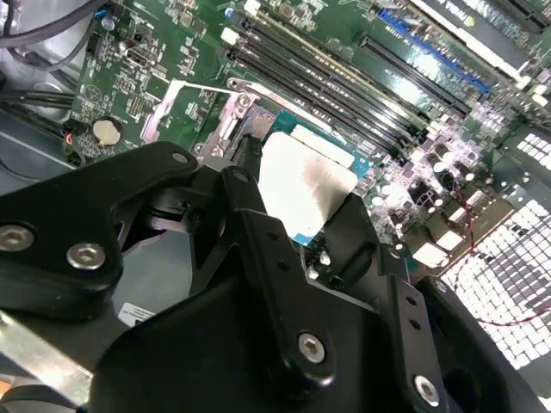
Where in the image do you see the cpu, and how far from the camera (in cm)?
(x=306, y=186), 15.3 centimeters

